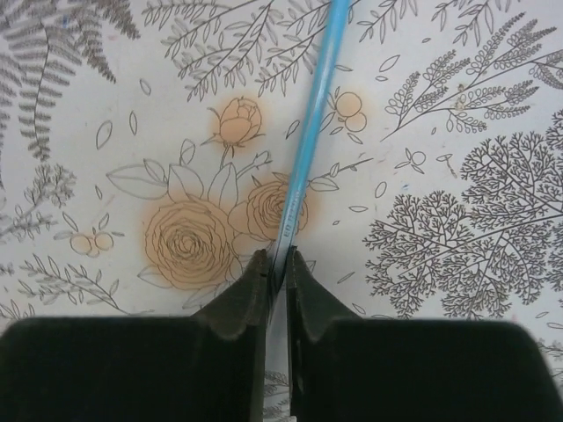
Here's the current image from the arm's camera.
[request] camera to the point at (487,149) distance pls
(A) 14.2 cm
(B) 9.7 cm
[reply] A
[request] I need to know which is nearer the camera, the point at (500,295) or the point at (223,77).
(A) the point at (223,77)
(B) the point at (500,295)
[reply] A
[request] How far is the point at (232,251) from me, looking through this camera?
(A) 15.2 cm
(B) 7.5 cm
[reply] A
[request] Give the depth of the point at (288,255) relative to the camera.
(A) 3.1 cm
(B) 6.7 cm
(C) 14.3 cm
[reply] C
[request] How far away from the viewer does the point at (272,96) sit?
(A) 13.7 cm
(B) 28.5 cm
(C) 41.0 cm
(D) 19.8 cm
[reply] A
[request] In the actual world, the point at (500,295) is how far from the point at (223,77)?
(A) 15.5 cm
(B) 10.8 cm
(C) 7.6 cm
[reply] A
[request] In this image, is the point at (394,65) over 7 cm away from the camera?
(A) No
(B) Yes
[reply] B
